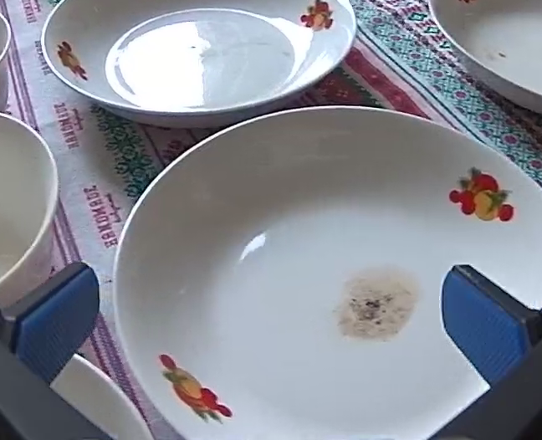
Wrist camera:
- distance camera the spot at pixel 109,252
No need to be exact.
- approx. 0.27 m
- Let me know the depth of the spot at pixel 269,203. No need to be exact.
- approx. 0.28 m
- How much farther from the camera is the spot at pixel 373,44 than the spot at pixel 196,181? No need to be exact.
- approx. 0.12 m
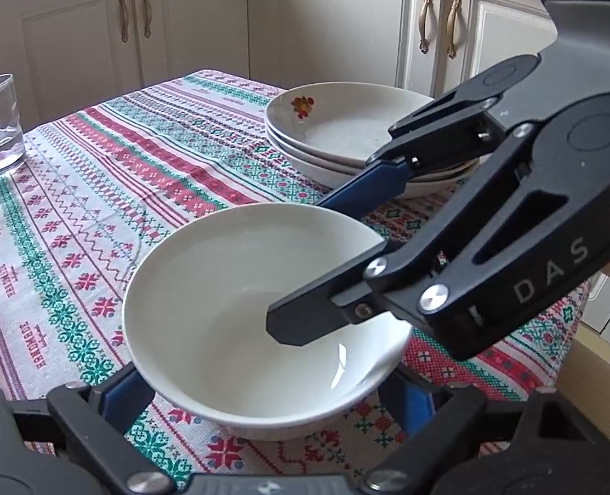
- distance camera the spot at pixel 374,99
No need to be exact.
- approx. 0.39 m
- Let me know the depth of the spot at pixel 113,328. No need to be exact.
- approx. 0.20 m
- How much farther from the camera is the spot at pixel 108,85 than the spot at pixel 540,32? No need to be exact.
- approx. 0.31 m
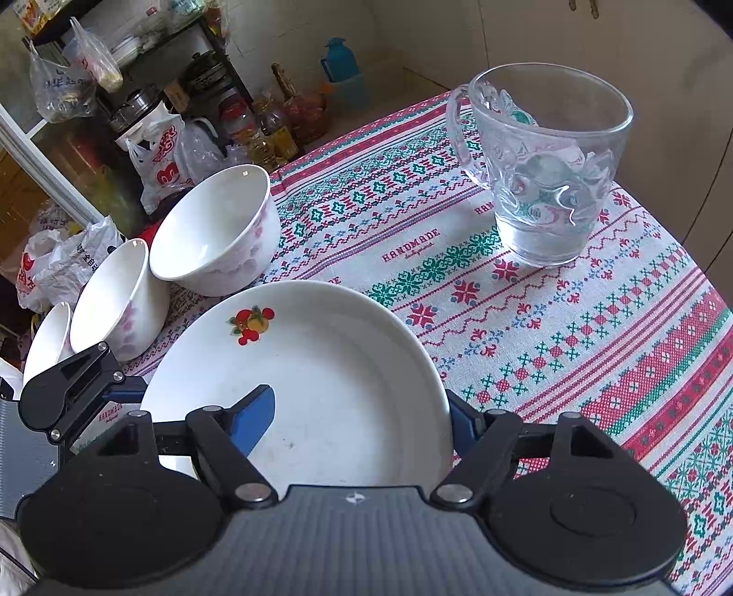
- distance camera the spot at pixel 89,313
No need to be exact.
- approx. 0.25 m
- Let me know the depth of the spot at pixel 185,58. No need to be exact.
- approx. 1.06 m
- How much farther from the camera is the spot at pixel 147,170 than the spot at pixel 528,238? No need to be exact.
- approx. 0.88 m
